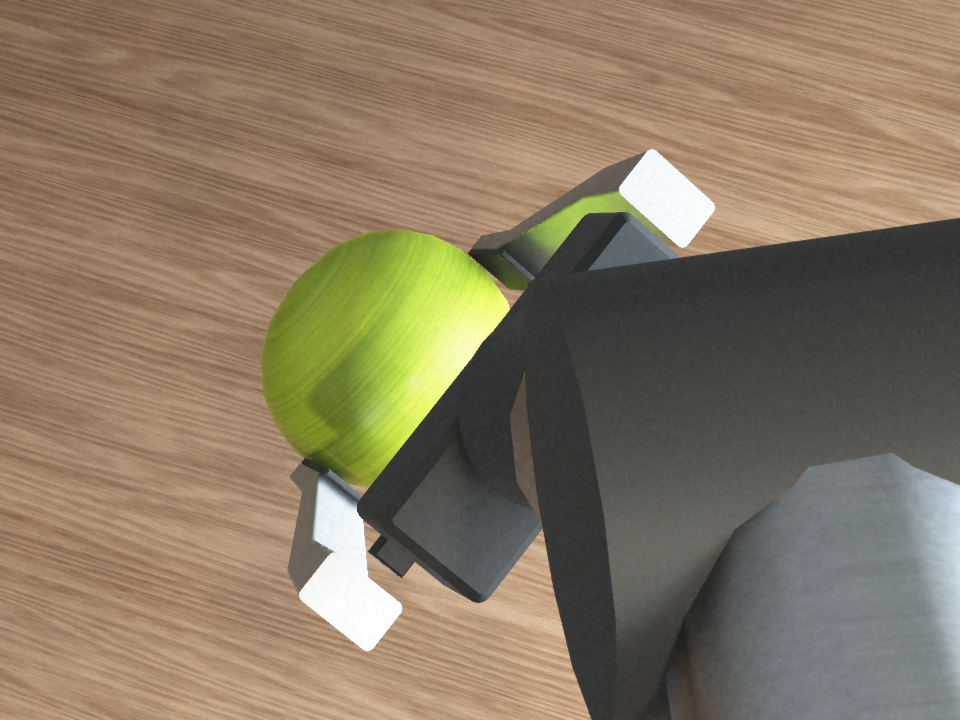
Can you measure the spot at pixel (408, 670) to the spot at pixel (762, 643)?
a: 54.1 cm
b: 246.3 cm
c: 115.4 cm
a

What's the distance from my viewpoint to the spot at pixel (697, 162)?
a: 100.1 cm
b: 178.5 cm
a

Work out whether the spot at pixel (408, 670) or the spot at pixel (438, 576) is the more distant one.
a: the spot at pixel (438, 576)
b: the spot at pixel (408, 670)
b

What distance is the spot at pixel (477, 498) from the camera at?
a: 98.4 cm
b: 47.0 cm
b

